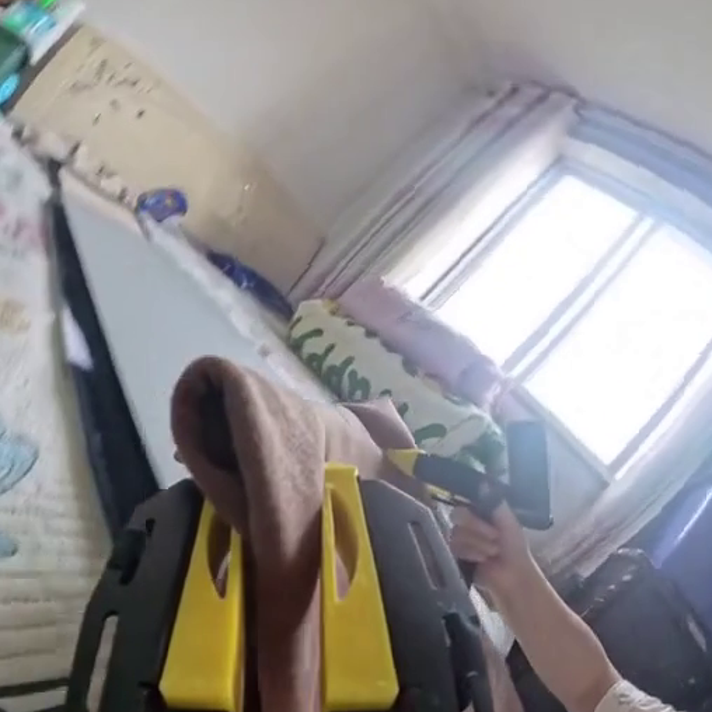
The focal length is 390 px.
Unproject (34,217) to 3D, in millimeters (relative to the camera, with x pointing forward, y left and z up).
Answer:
(582, 585, 309)

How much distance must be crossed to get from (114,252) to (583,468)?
189.3 centimetres

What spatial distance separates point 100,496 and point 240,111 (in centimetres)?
248.9

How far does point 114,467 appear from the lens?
0.23 meters

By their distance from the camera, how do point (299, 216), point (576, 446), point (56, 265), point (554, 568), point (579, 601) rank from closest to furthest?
point (56, 265)
point (579, 601)
point (554, 568)
point (576, 446)
point (299, 216)

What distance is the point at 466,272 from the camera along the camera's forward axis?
8.515 ft

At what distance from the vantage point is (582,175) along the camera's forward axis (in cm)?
248.3

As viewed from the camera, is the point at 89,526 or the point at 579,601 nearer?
the point at 89,526

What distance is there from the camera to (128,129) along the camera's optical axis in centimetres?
170.7

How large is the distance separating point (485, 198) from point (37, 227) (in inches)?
94.42

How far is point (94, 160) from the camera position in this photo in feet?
5.07

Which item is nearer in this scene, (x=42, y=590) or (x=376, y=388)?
(x=42, y=590)

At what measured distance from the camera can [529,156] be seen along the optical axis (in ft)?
7.85

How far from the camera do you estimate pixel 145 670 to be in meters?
0.04

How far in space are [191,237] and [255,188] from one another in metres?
0.54

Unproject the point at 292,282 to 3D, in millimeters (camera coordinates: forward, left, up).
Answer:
(2951, 462, 561)

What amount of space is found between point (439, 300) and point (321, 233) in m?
1.00

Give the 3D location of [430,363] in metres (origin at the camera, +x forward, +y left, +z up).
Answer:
(1.544, -0.292, -0.023)

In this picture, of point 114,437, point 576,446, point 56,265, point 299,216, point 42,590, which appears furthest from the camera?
point 299,216

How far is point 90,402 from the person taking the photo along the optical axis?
0.27 metres

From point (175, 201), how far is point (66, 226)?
153.8 centimetres

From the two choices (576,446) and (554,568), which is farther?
(576,446)

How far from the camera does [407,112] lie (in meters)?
2.71
